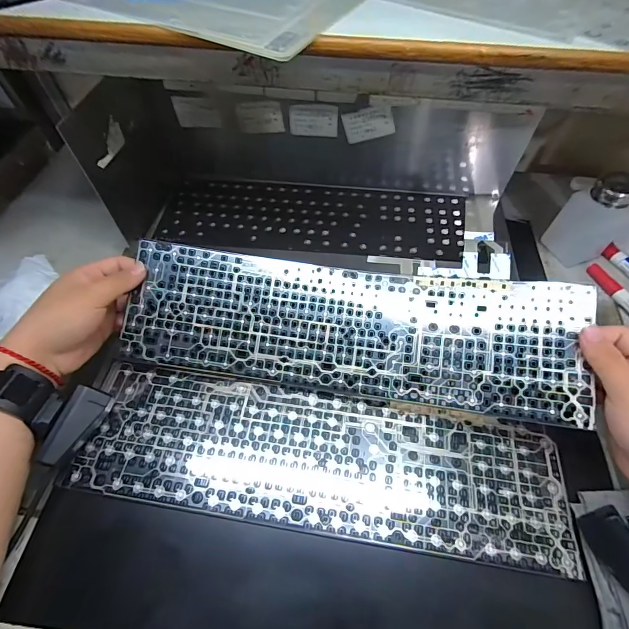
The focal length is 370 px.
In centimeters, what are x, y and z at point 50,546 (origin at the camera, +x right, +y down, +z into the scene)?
(-23.1, 20.4, 32.8)

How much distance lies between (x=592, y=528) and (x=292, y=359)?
275mm

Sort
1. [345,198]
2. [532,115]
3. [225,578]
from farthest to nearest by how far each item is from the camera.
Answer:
1. [345,198]
2. [532,115]
3. [225,578]

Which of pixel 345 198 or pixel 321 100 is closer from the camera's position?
pixel 321 100

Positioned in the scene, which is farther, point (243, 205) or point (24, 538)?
point (243, 205)

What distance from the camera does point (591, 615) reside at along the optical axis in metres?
0.273

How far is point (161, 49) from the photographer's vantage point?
27.3 cm

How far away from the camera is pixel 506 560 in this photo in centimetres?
29.1

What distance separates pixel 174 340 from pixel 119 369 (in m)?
0.074

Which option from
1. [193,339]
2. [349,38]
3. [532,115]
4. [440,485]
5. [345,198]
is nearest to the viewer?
[349,38]

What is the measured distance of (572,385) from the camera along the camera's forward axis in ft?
1.010

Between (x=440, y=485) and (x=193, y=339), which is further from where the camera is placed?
(x=193, y=339)

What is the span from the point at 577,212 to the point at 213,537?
0.511 meters

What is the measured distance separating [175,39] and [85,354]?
11.14 inches

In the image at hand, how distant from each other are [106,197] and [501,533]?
494mm

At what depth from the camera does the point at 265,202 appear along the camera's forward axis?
535mm

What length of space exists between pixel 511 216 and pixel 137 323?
0.493m

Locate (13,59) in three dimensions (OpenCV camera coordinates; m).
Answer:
(-0.241, -0.204, 0.300)

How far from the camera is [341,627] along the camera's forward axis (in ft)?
0.883

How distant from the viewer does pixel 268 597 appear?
0.920 feet

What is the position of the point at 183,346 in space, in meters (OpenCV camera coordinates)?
(-0.130, 0.032, 0.371)

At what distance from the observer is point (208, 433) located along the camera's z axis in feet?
1.139

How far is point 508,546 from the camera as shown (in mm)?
296
